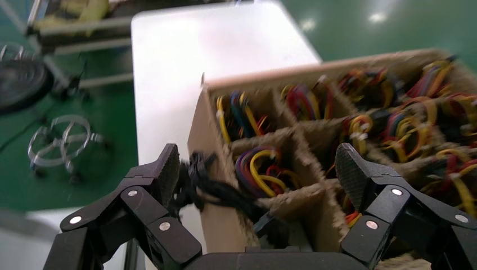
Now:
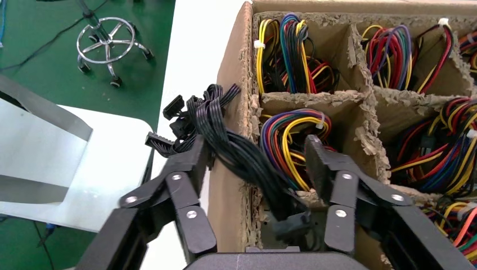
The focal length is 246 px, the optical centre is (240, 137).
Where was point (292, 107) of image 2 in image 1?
[251, 147]
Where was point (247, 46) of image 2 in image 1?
[212, 117]
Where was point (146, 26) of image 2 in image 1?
[98, 120]
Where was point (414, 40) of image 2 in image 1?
[312, 90]
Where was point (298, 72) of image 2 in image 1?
[248, 125]
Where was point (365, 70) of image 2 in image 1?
[290, 113]
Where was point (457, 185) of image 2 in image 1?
hidden
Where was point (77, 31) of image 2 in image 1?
[27, 137]
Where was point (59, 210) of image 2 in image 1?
out of view
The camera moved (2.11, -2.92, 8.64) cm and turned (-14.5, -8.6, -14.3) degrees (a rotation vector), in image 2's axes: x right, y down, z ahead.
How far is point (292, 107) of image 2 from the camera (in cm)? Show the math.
Same point in image 1: (251, 147)
Lens distortion: small
With the camera's turn undone = (251, 147) rotated by (14.5, 8.6, 14.3) degrees = (294, 91)
Shift in y = 91 - 107 = -16 px
Pixels from centre = 91 - 137 = -46 px
Depth = (focal length * move down - pixels from centre * move ahead) / shift = (246 * (-2.92) - (-46) * 8.64) / (-16) = (-718.32 - (-397.44)) / (-16) = -320.88 / (-16) = 20.1 cm
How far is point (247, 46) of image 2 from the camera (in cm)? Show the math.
Same point in image 1: (212, 117)
Lens distortion: small
With the camera's turn undone = (212, 117) rotated by (14.5, 8.6, 14.3) degrees = (263, 50)
Shift in x = 263 - 247 = 16 px
Pixels from centre = 263 - 240 = 23 px
Depth = (focal length * move right - pixels from centre * move ahead) / shift = (246 * 2.11 - 23 * 8.64) / 16 = (519.06 - 198.72) / 16 = 320.34 / 16 = 20.0 cm
